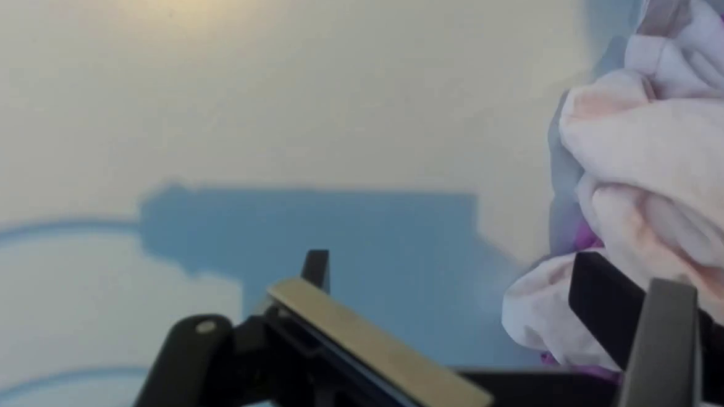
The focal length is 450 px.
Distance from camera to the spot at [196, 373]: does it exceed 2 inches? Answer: Yep.
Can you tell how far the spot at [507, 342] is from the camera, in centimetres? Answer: ~32.1 centimetres.
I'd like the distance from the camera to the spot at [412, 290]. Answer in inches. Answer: ~11.5 inches.
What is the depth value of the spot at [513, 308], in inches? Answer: ~11.3 inches.
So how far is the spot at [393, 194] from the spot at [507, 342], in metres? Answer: ~0.143 metres.
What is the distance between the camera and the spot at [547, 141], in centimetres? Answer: ~28.4 centimetres.
